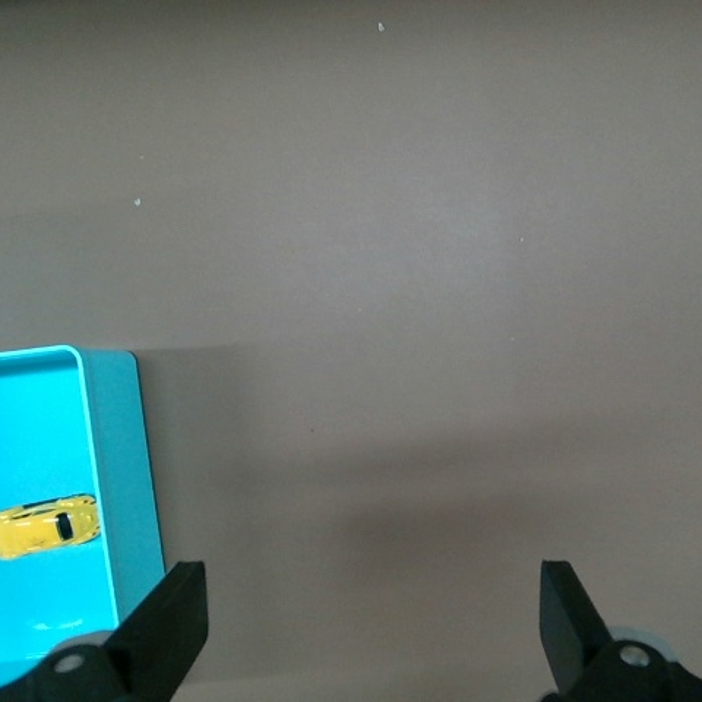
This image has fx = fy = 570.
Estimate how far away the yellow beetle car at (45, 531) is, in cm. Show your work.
Physical size ≈ 4.7 cm
Edge pixels: (38, 501), (49, 548)
Size in the image = √((49 − 38)² + (548 − 501)²) = 48 px
Depth = focal length × physical size ÷ size in the image = 570 × 4.7 ÷ 48 = 55.8 cm
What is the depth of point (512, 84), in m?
0.522
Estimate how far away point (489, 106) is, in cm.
52.4
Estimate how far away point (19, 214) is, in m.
0.545
